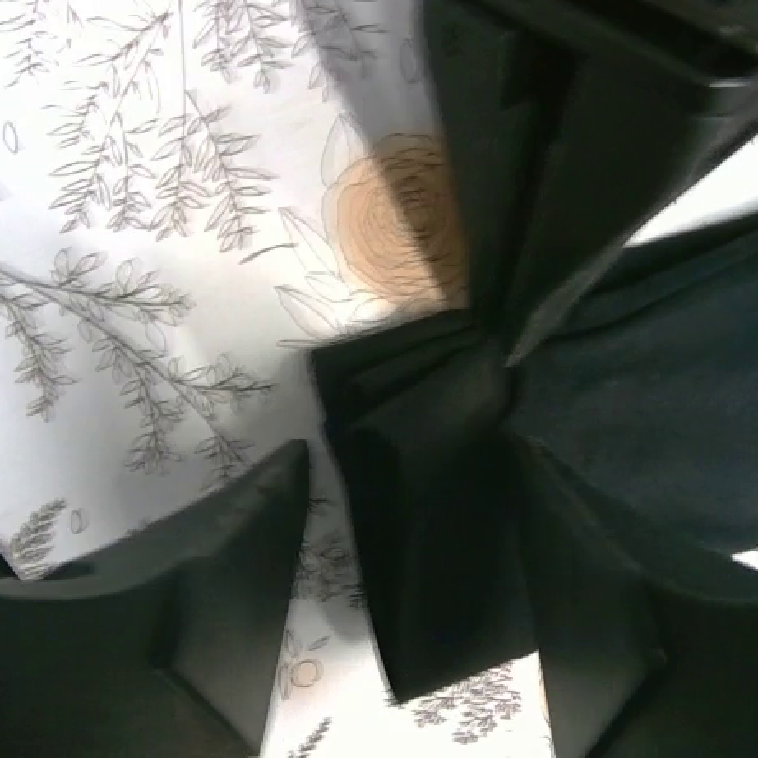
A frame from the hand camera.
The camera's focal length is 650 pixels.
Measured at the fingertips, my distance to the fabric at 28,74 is 109 millimetres.
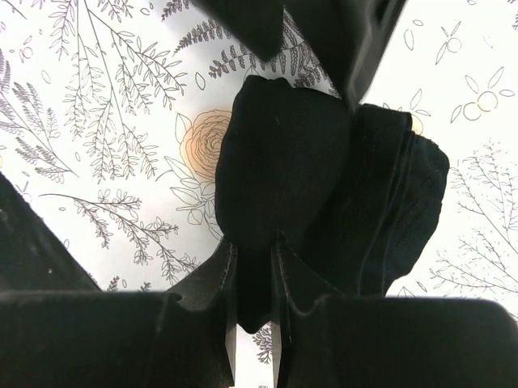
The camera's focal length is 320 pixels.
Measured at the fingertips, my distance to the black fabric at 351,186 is 50 millimetres.
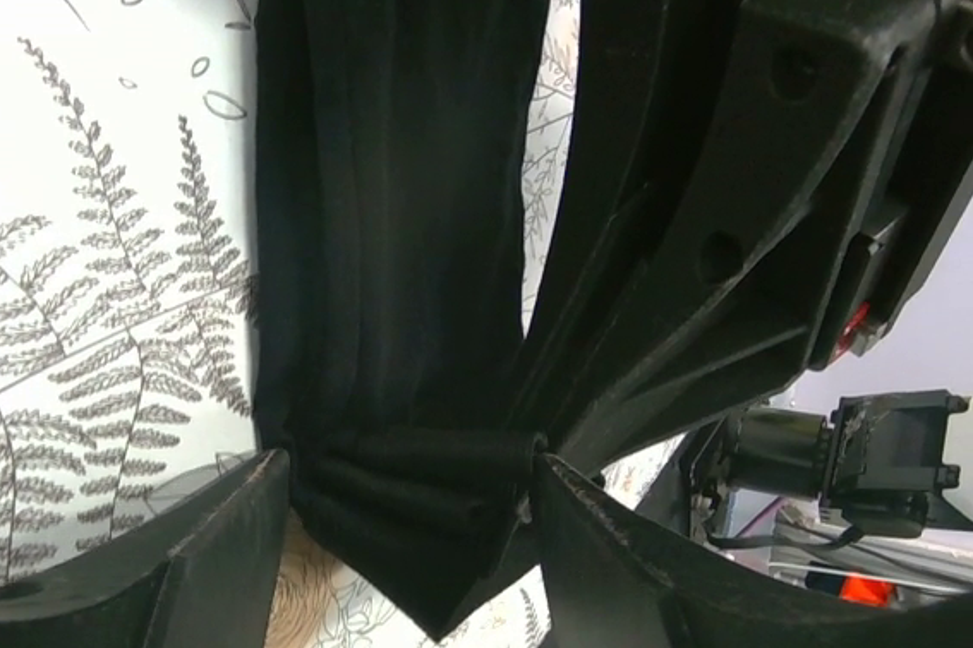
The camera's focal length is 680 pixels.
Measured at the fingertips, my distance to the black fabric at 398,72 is 93 millimetres.
